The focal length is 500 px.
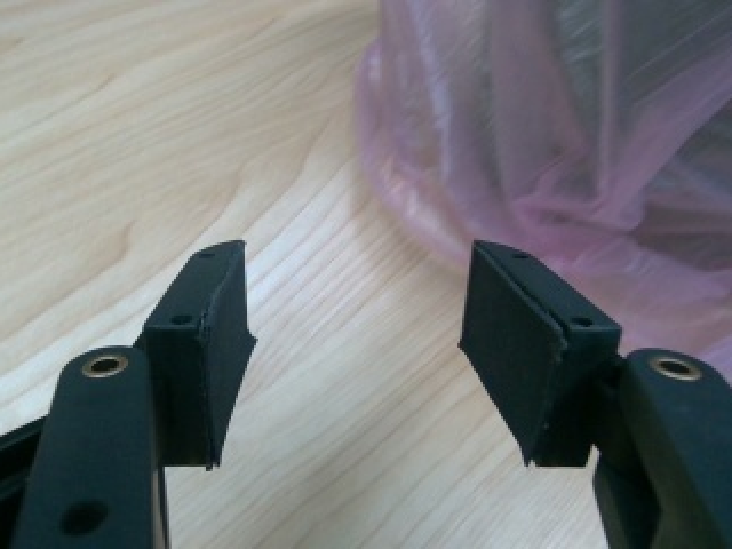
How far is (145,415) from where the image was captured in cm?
5.7

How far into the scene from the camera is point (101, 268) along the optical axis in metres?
0.164

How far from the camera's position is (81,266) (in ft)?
0.537

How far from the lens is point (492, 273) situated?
9.3 cm

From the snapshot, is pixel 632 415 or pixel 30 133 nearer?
pixel 632 415

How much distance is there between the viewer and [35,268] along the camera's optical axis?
0.525ft

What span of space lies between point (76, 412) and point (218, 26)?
28.2 centimetres

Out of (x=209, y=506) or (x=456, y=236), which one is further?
(x=456, y=236)

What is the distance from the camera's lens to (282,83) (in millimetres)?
251

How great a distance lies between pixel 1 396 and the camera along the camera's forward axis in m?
0.133

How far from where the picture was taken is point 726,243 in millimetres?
178

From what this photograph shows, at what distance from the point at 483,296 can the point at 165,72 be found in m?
0.222

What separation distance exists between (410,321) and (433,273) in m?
0.024

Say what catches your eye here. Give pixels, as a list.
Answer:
- bag (577, 147)

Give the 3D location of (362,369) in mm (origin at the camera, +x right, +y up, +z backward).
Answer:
(-1, -30, -157)

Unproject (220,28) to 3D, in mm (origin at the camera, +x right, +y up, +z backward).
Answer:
(-84, 143, -281)

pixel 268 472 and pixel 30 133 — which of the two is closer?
pixel 268 472

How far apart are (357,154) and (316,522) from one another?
0.151 m
